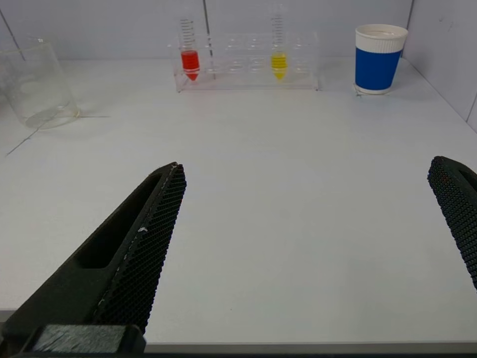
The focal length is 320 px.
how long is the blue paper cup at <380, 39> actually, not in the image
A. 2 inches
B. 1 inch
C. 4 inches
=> C
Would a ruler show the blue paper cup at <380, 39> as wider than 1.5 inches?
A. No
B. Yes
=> B
